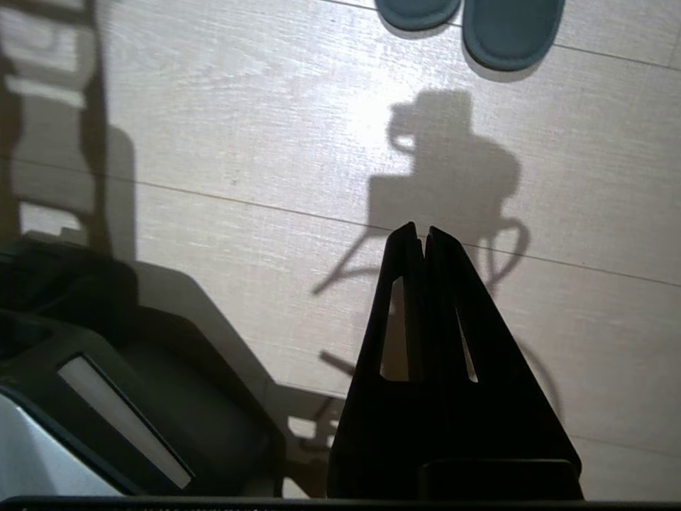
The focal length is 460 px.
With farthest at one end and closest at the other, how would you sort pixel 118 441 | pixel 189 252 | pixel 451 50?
pixel 189 252, pixel 451 50, pixel 118 441

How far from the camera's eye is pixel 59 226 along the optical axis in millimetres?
513

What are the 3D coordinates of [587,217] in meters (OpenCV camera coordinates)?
(0.245, -0.038, 0.430)

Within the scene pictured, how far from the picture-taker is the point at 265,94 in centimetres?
44.4

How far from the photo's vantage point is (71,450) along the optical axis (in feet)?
0.917

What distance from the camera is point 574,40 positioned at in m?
0.389

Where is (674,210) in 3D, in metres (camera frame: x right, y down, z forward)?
(0.328, -0.044, 0.416)

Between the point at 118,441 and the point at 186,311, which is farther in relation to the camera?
the point at 186,311

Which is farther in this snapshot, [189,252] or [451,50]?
[189,252]

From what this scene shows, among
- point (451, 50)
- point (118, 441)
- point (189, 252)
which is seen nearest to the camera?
point (118, 441)

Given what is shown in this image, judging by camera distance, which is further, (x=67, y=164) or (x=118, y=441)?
(x=67, y=164)

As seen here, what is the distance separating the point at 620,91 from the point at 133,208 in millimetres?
489

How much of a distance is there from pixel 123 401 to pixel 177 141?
25.5 centimetres

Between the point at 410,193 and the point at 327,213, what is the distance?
86 millimetres

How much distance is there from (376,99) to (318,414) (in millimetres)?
350

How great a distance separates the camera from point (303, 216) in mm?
472

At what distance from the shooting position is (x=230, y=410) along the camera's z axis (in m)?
0.521

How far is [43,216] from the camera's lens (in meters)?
0.511

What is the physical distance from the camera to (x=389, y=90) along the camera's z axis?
0.425 metres

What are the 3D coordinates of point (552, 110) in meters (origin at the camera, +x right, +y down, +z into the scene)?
(0.197, -0.135, 0.408)

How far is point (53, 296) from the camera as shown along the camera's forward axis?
1.352 feet

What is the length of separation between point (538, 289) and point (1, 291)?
477 mm

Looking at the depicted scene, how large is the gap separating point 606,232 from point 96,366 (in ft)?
1.482
